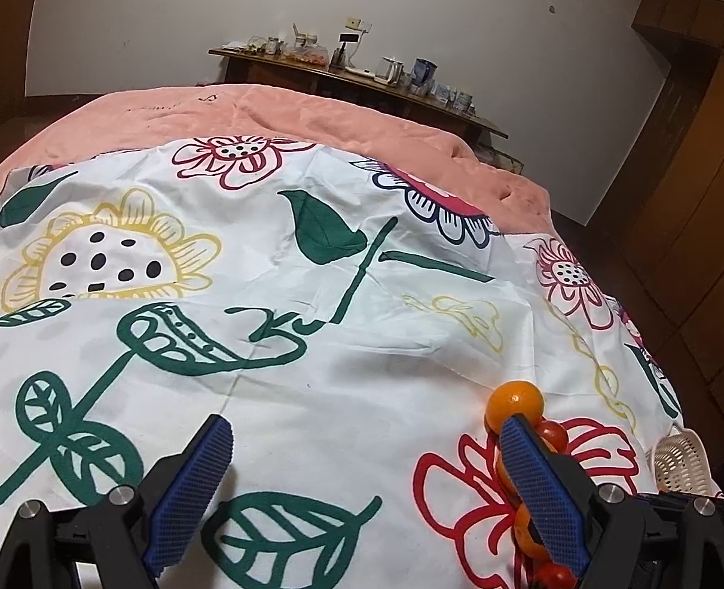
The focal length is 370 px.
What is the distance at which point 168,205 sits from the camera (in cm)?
40.5

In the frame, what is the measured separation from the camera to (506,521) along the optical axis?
16.4 centimetres

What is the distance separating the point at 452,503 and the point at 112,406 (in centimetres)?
16.2

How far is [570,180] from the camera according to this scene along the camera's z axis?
9.463 feet

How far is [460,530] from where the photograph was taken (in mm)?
145

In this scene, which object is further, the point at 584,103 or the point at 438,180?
the point at 584,103

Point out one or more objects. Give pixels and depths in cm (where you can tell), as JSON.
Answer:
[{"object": "pink bedspread", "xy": [308, 113], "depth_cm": 90.7}, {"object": "basket", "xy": [678, 460]}, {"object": "cluttered wooden sideboard", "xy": [344, 77], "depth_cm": 196.3}]

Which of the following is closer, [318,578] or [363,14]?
[318,578]

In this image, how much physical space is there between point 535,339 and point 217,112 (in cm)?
92.3

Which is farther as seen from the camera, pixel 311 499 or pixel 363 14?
pixel 363 14

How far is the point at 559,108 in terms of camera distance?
2465mm

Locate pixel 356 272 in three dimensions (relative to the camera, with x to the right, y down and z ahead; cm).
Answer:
(-0.5, -1.9, 31.4)

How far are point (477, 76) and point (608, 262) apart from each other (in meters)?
1.669

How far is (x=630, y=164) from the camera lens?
259.7cm

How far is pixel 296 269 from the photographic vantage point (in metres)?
0.361

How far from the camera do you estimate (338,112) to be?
2.972 feet

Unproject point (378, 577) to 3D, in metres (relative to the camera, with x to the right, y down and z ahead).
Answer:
(0.006, 0.108, 0.111)

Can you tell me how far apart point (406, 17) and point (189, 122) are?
2.191 meters
